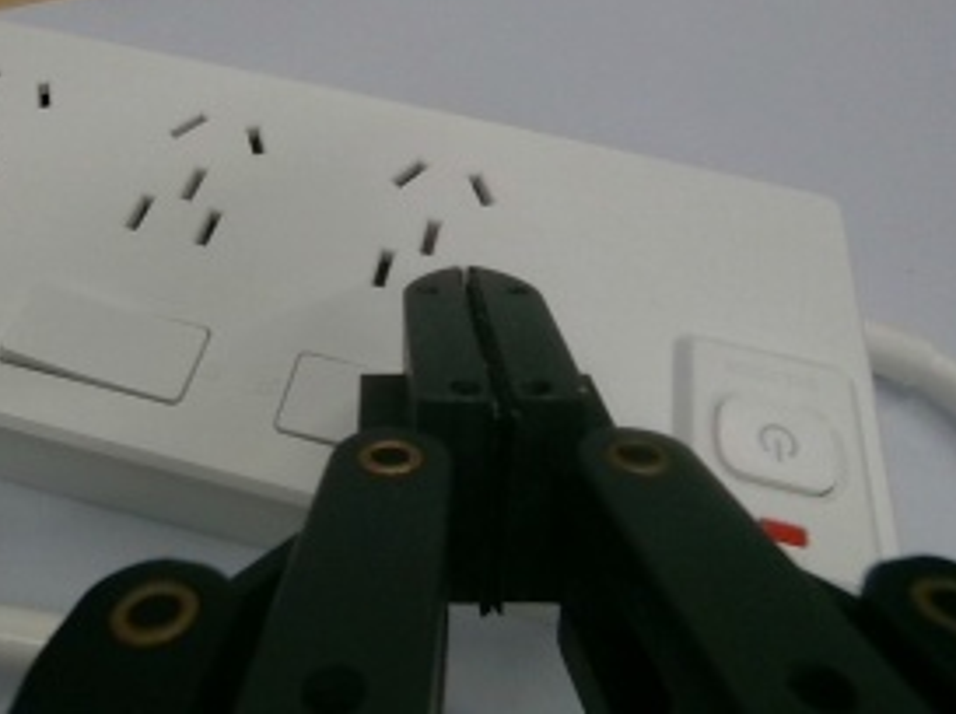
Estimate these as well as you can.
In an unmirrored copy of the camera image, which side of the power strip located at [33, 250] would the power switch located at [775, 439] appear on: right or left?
right
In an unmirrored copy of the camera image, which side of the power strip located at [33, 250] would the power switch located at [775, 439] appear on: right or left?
right
